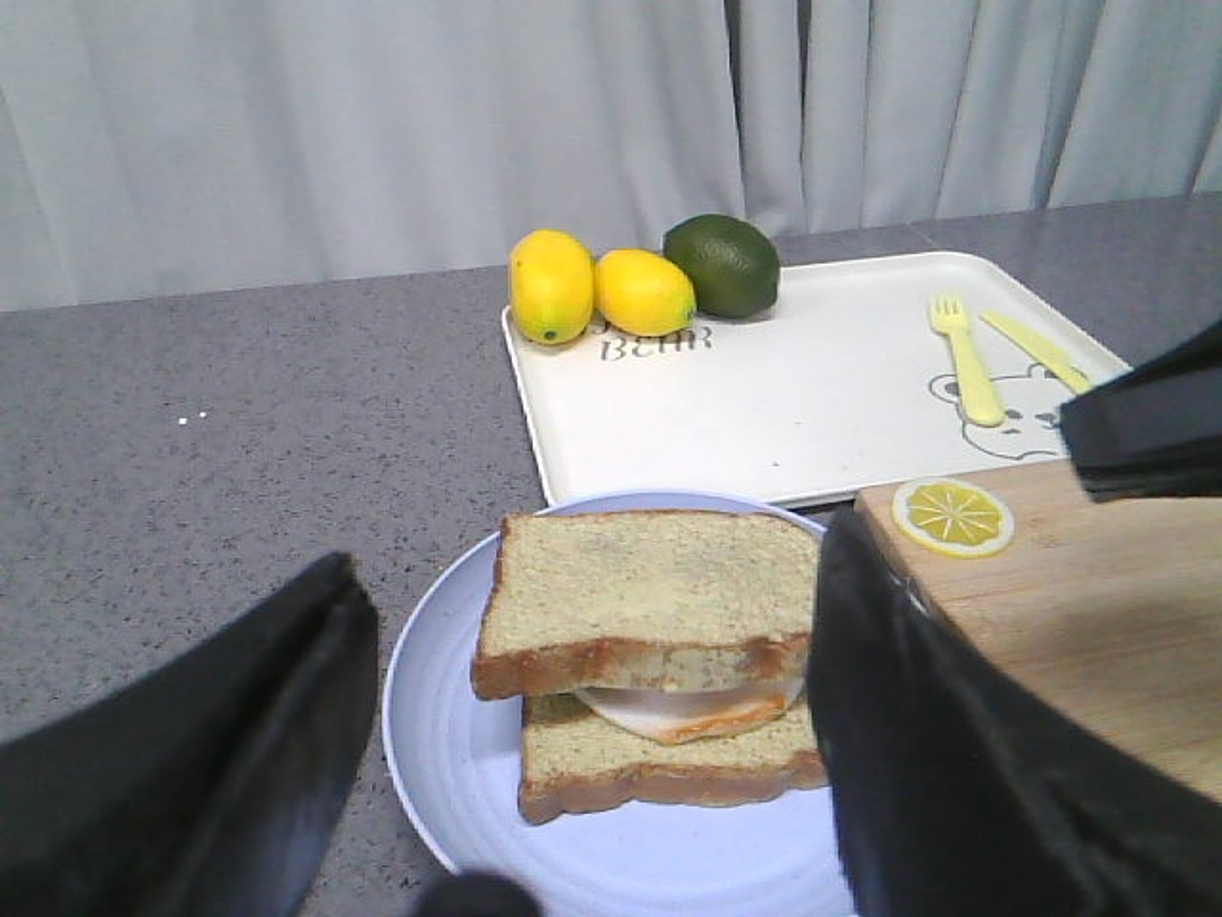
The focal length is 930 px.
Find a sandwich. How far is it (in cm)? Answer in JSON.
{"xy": [646, 631], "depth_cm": 34.1}
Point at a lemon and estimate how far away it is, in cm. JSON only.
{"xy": [548, 262], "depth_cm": 61.9}
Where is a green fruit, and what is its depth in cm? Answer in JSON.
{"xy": [732, 262], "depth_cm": 63.7}
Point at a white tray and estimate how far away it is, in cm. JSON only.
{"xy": [808, 402], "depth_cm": 58.4}
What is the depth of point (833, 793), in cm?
10.7
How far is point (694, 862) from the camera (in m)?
0.34
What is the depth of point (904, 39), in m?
0.73
